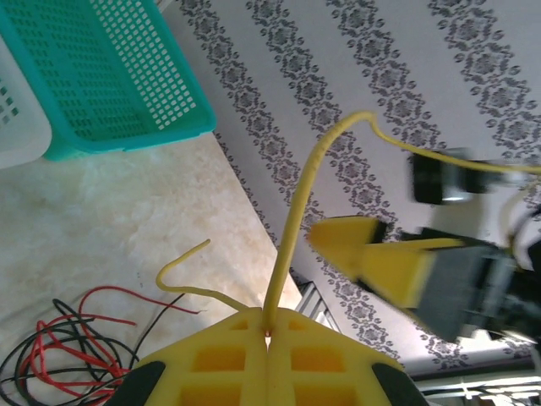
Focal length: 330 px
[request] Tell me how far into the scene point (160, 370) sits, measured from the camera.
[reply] 0.061 m
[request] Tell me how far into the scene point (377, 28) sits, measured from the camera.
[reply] 0.572 m
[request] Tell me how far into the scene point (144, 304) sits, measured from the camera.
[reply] 0.428 m
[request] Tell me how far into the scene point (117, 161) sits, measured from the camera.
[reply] 0.480 m
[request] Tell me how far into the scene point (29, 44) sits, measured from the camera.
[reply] 0.435 m
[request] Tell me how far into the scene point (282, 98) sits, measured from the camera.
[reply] 0.685 m
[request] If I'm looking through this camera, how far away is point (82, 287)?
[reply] 0.375 m
